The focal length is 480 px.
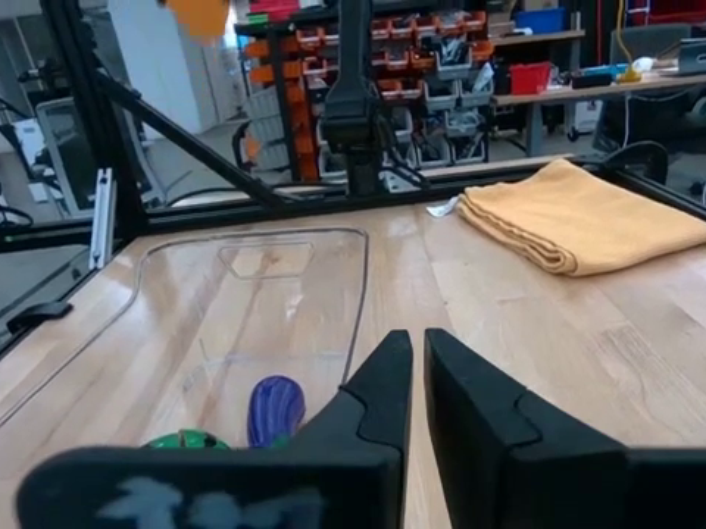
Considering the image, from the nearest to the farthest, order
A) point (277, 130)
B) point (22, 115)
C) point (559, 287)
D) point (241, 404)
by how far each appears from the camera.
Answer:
point (241, 404) < point (559, 287) < point (277, 130) < point (22, 115)

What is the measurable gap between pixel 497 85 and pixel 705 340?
1578mm

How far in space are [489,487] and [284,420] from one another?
0.219 metres

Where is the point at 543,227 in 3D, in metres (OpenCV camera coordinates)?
(0.193, -0.038, 0.485)

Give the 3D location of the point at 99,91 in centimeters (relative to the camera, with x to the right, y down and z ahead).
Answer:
(-30.3, -20.6, 57.9)

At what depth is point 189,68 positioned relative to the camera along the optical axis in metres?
3.589

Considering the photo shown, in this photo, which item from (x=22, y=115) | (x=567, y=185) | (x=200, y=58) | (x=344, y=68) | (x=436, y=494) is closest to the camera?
(x=436, y=494)

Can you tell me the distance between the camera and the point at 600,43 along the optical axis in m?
2.524

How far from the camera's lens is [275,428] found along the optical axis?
0.857 feet

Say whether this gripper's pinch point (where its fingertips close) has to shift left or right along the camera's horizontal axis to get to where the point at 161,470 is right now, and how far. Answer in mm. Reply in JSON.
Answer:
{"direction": "left", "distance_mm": 27}

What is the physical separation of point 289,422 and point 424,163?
1.566 meters

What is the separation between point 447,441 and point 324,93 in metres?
1.816

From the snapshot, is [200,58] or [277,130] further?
[200,58]

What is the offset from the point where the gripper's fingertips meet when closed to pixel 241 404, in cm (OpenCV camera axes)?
(-8.6, 7.5, 21.2)

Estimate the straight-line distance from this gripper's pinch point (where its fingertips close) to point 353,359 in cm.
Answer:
24.9

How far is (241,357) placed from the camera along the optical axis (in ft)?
1.212

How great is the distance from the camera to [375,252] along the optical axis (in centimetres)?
51.9

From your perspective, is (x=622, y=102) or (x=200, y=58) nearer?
(x=622, y=102)

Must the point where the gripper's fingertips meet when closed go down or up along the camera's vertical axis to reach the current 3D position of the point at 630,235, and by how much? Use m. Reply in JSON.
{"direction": "up", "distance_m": 0.046}

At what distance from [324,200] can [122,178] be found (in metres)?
0.258

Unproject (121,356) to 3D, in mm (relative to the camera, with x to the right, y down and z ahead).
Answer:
(-187, 74, 391)

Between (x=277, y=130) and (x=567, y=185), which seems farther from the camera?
(x=277, y=130)

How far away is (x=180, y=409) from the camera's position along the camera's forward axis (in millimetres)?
324

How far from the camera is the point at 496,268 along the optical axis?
1.488 ft

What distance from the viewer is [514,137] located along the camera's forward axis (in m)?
2.763

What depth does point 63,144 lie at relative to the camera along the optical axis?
188.5cm

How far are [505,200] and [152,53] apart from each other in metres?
3.700
